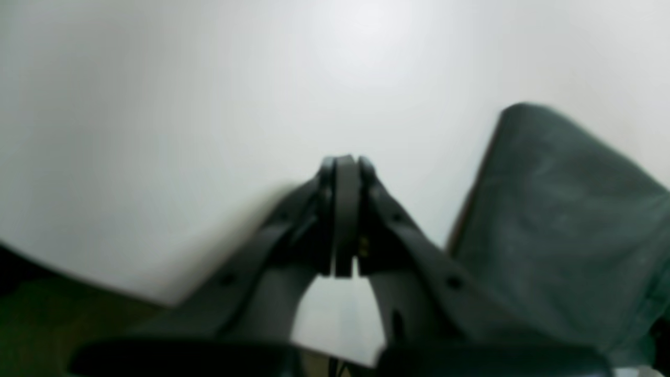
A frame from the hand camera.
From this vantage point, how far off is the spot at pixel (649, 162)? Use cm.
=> That's 20.0 cm.
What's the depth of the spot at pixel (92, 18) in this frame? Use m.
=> Somewhere near 0.102 m.
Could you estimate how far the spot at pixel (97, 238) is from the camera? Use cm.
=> Around 11.3 cm.
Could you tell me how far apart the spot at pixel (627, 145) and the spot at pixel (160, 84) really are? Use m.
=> Somewhere around 0.278 m.
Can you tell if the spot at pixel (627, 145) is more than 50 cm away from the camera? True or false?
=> False.
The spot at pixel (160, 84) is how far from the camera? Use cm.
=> The depth is 11.2 cm.
